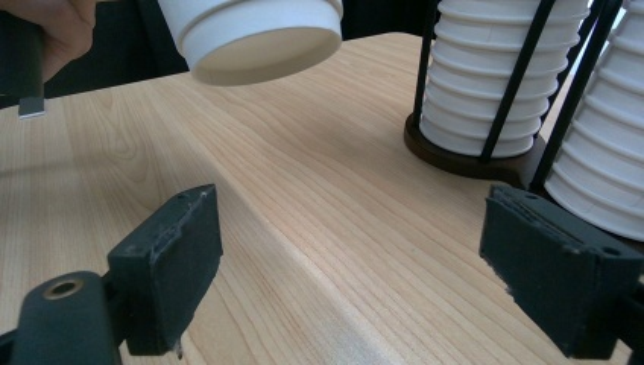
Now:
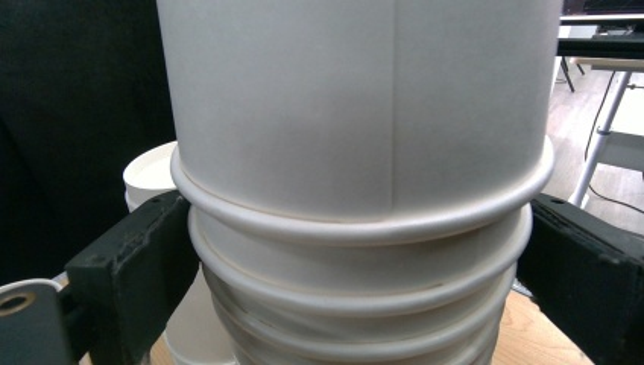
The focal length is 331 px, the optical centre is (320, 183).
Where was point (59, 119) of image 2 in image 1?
out of view
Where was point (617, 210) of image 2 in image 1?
out of view
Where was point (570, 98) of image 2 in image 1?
out of view
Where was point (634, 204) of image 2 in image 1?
out of view
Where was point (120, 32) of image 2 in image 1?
out of view
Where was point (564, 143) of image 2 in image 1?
out of view
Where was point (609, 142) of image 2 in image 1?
out of view
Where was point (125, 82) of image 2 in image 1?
out of view
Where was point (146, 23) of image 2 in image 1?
out of view
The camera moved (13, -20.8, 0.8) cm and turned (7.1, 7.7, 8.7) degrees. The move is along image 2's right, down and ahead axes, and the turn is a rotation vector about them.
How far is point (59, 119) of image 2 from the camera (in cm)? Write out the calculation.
Same point in image 1: out of view, so can't triangulate
Estimated depth ≈ 95.5 cm
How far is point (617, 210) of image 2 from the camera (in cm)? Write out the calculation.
Same point in image 1: out of view, so can't triangulate
Estimated depth ≈ 150.9 cm
